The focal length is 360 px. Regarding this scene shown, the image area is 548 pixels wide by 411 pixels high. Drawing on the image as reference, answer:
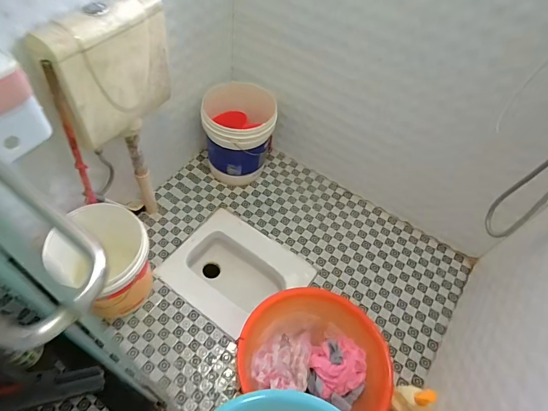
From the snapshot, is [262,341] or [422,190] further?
[422,190]

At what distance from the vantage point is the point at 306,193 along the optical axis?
68.81 inches

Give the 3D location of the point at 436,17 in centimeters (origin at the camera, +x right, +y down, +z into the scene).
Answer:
(49.6, -57.7, 115.6)

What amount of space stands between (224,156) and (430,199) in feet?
2.970

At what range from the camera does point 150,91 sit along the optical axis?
1.093 m

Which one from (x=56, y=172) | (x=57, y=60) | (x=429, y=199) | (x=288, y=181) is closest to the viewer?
(x=57, y=60)

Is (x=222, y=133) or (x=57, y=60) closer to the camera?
(x=57, y=60)

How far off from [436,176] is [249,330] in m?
0.970

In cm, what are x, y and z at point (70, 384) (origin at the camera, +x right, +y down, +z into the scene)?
(-65.1, 57.2, 109.2)

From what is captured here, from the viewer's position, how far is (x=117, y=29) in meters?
0.861

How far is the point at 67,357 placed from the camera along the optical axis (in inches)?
46.48

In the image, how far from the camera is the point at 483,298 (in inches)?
50.69

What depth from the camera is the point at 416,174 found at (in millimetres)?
1584

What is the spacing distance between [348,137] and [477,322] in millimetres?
884

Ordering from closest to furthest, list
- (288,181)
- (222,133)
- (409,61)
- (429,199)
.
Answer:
1. (409,61)
2. (222,133)
3. (429,199)
4. (288,181)

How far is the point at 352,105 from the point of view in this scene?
5.130 feet

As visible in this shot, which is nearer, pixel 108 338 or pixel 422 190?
pixel 108 338

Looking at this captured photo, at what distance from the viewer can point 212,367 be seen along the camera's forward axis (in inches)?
48.23

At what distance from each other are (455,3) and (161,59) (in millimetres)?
874

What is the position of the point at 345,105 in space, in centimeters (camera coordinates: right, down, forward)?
(30.1, -43.2, 157.7)

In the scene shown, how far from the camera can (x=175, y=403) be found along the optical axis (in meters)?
1.147

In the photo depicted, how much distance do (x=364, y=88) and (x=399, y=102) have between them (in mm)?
147

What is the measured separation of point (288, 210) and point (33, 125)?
3.586 feet
